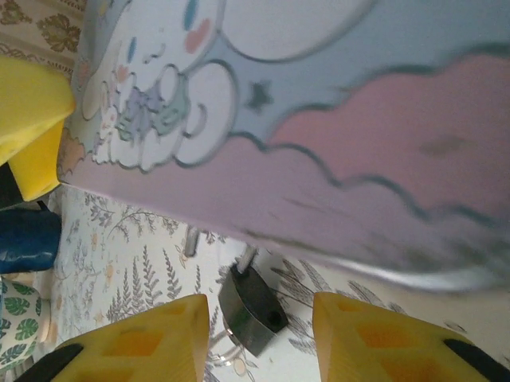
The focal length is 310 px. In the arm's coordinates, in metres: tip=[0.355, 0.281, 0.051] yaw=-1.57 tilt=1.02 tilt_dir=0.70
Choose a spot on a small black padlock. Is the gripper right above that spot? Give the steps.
Small black padlock: at (251, 310)
Where the gripper would land: (329, 301)
Error right in the picture ≈ -0.023 m
Error up in the picture ≈ -0.004 m
Picture right, in the arm's axes = (cos(yaw), sin(yaw)) = (cos(-1.57), sin(-1.57)) = (0.001, -1.000)
Picture up, in the arm's axes = (-sin(yaw), cos(yaw)) = (1.000, 0.001)
Move = error right × picture right + error up × picture up = -0.023 × (0.001, -1.000) + (-0.004) × (1.000, 0.001) = (-0.004, 0.023) m
Goal = tip + move = (0.355, 0.281) + (-0.004, 0.023) = (0.351, 0.304) m
Length of the move = √((-0.004)² + 0.023²) = 0.023 m
Lined up (within 0.02 m)? 0.023 ≥ 0.02, so no
